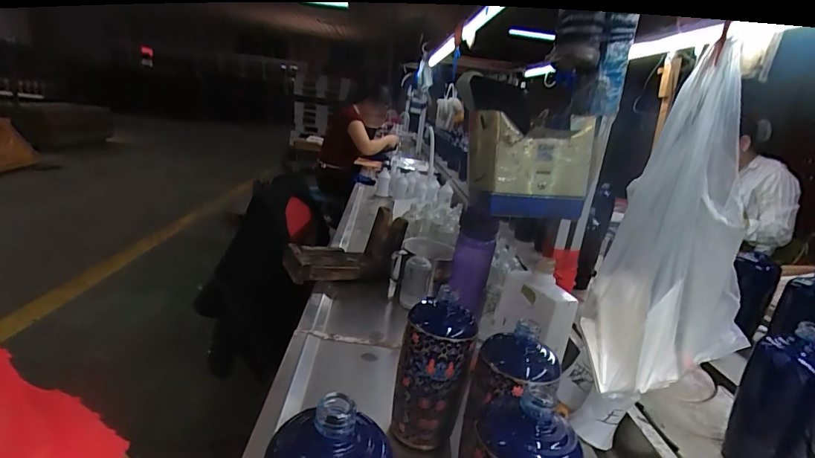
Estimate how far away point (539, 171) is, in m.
0.578
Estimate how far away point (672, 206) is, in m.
0.402
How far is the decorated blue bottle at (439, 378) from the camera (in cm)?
50.9
